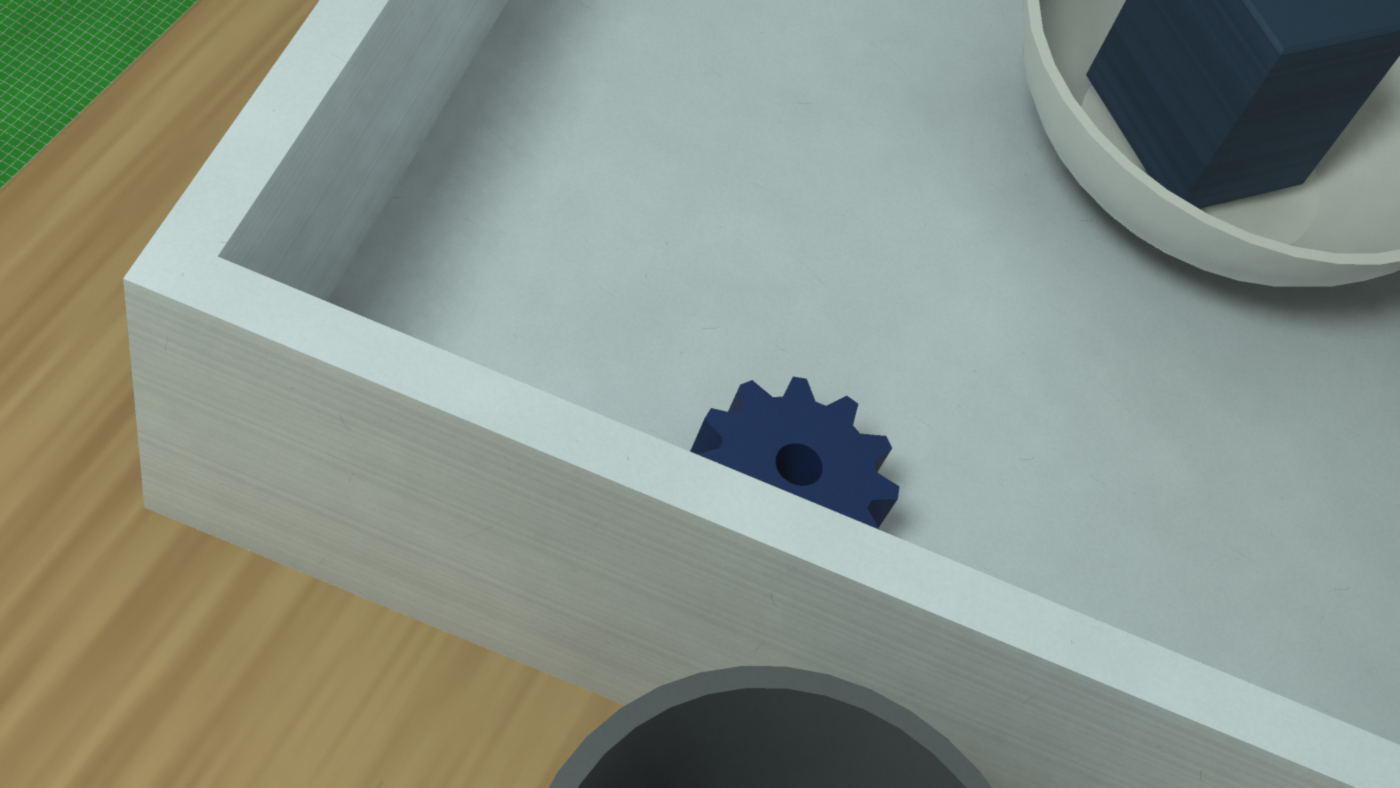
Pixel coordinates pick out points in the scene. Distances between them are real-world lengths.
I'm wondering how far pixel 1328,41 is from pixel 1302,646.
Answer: ~13.3 centimetres
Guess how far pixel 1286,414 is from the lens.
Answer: The camera is 40.0 centimetres from pixel 1286,414.
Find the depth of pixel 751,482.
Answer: The camera is 27.0 centimetres from pixel 751,482.
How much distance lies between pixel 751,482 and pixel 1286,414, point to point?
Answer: It's about 18.5 centimetres.
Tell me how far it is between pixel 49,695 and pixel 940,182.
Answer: My estimate is 23.4 centimetres.
